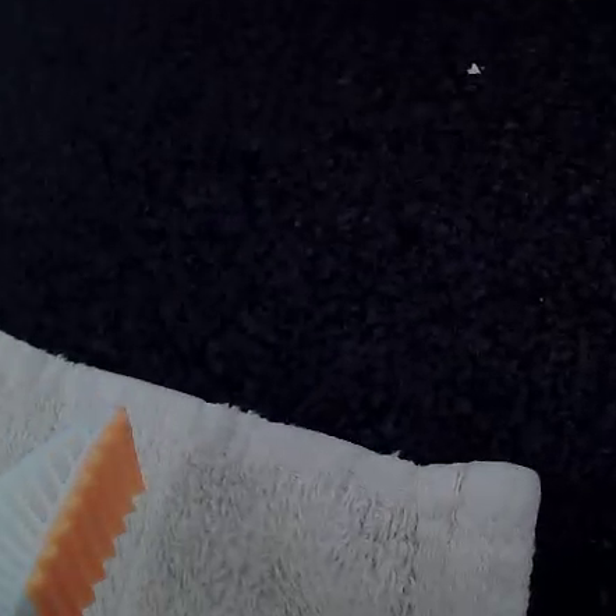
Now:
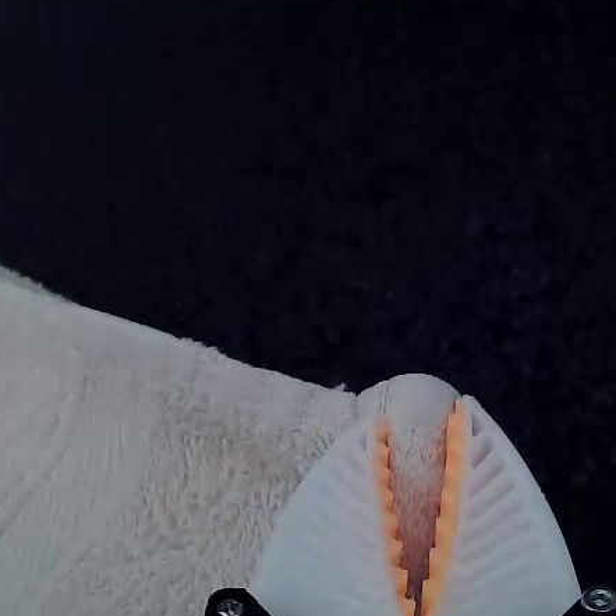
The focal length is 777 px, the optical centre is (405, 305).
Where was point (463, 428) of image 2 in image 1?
moved
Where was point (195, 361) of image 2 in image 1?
moved
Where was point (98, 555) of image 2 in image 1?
out of view
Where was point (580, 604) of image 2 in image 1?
on the gripper
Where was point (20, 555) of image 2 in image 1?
out of view
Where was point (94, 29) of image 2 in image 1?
out of view
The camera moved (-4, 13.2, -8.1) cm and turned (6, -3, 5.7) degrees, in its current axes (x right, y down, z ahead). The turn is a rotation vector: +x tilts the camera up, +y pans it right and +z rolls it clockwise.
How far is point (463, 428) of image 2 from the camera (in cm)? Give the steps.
In image 1: it moved, so can't triangulate
Estimated depth ≈ 10.3 cm
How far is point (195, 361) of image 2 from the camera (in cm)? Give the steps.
In image 1: it moved, so can't triangulate
Estimated depth ≈ 12.9 cm
